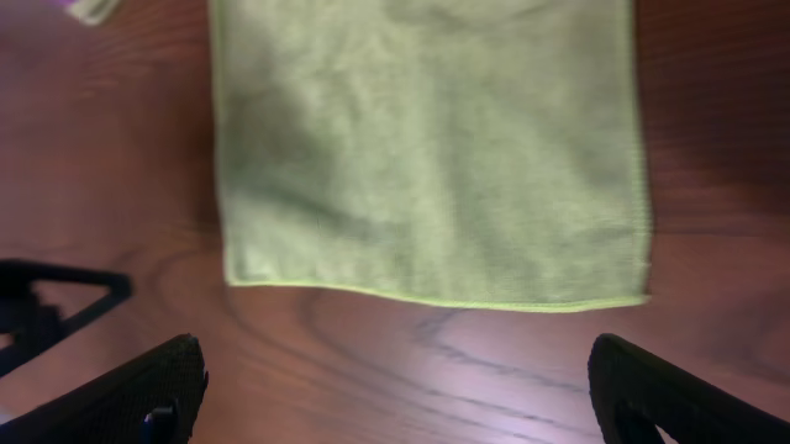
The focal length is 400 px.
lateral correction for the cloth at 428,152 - right
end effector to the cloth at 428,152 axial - 16 cm
